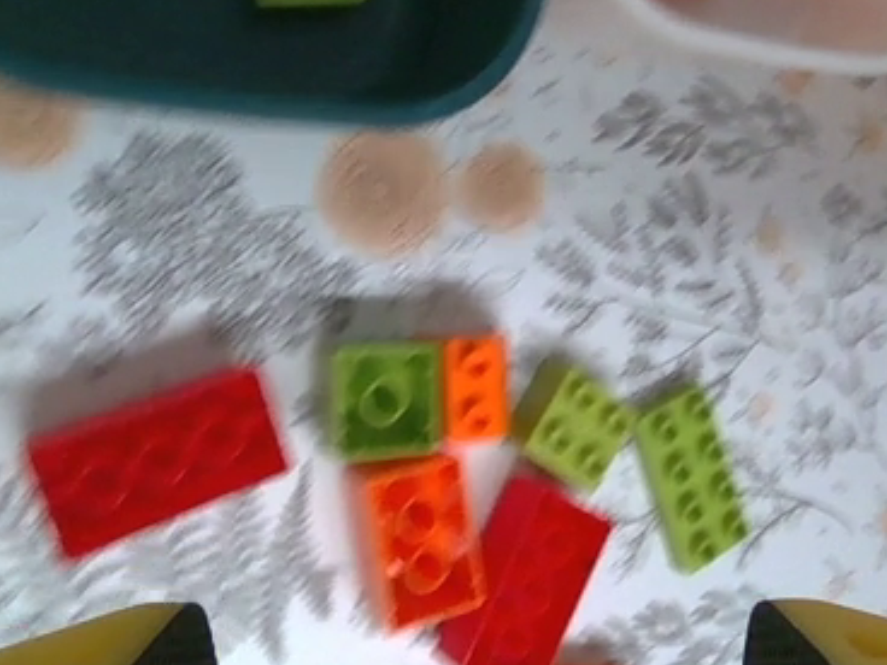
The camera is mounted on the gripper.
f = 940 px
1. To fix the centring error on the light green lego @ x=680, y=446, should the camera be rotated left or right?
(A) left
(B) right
(B) right
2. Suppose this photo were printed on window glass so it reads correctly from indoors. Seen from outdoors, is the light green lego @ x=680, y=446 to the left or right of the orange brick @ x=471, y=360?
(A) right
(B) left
(B) left
